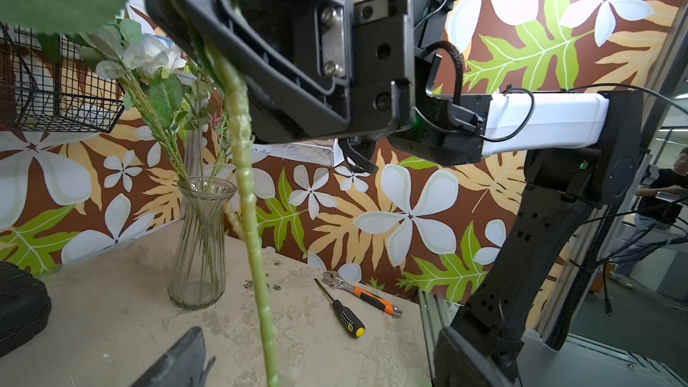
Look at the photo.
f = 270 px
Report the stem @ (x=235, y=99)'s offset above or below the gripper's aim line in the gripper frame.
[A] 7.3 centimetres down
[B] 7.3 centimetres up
B
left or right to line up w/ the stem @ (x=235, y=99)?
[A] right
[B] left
B
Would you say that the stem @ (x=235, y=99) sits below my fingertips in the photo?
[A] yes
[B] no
B
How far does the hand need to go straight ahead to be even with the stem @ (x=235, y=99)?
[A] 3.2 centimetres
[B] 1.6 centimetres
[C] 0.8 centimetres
A
